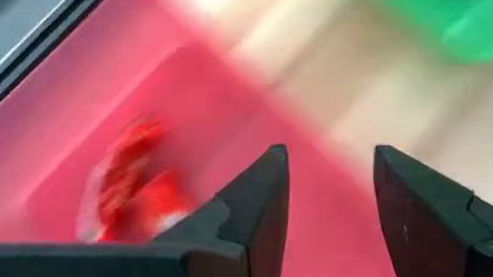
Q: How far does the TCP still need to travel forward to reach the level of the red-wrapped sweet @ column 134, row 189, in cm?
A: about 11 cm
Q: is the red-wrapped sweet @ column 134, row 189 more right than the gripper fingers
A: nope
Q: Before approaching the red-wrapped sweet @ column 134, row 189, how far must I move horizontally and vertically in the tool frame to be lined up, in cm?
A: left by 11 cm, down by 9 cm
